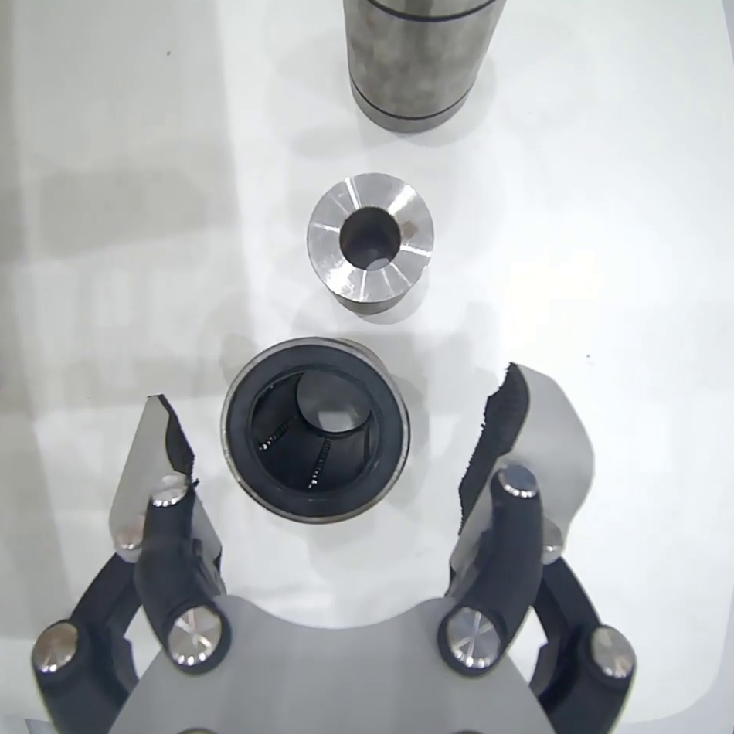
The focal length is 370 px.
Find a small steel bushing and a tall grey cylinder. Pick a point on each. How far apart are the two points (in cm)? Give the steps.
Small steel bushing: at (368, 253), depth ≈ 11.3 cm
Tall grey cylinder: at (422, 61), depth ≈ 10.8 cm
Difference across the image ≈ 6.2 cm
Depth difference = 11.3 - 10.8 = 0.5 cm
Total distance = √(difference across the image² + depth difference²) = √(6.2² + 0.5²) = 6.2 cm
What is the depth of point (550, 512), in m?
0.080
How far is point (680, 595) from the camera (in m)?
0.161
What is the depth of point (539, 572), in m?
0.070
